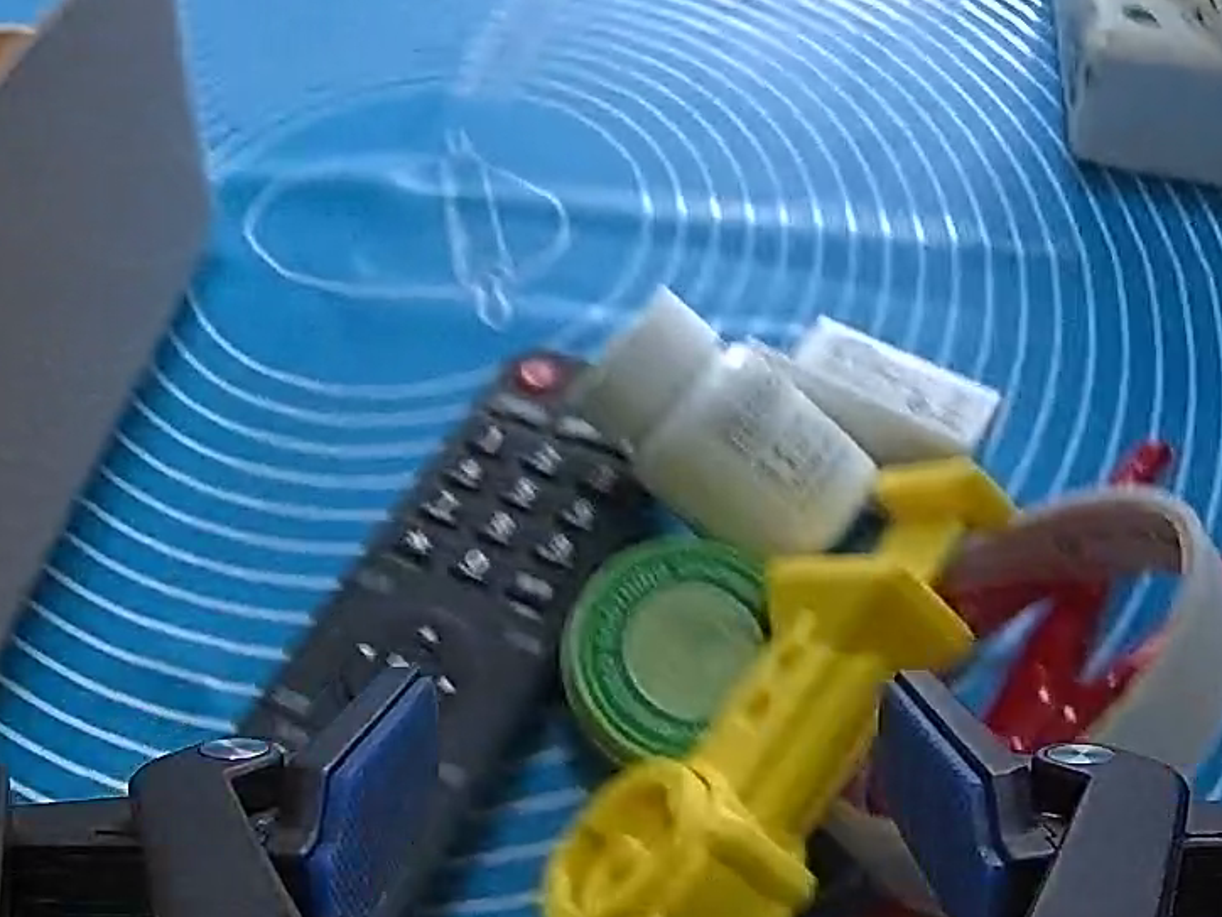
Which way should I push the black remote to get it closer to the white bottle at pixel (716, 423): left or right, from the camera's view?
right
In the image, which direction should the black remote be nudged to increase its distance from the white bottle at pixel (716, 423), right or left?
left
